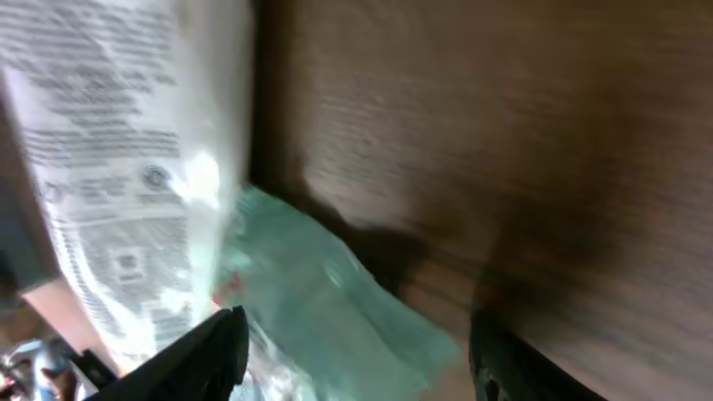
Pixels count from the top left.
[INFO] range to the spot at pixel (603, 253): 7.2cm
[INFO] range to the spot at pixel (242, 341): 9.2cm
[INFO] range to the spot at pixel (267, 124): 11.3cm
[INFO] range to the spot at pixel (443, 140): 8.2cm
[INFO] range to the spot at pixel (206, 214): 11.5cm
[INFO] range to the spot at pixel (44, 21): 8.1cm
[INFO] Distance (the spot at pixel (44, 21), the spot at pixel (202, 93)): 3.5cm
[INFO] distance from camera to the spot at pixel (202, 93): 9.5cm
